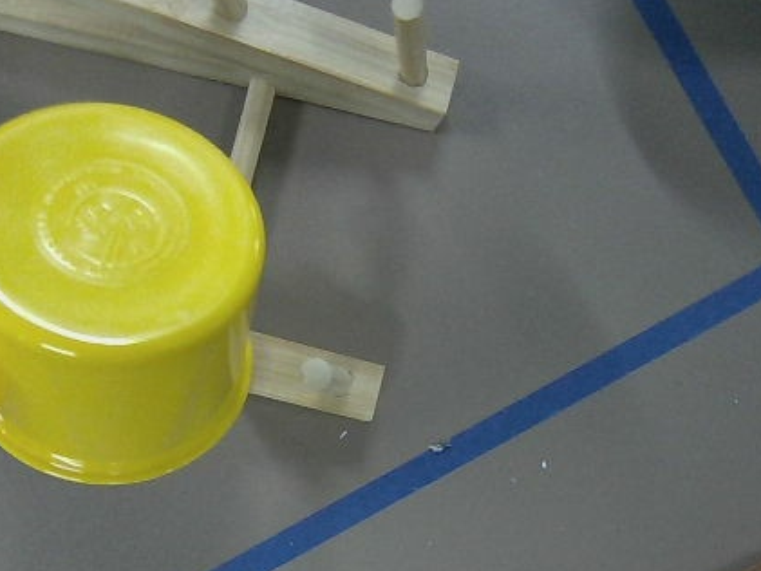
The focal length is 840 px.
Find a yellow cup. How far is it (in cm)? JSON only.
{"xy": [103, 244], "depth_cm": 17.5}
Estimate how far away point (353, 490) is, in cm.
27.7
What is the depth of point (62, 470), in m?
0.215
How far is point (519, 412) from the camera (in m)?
0.277
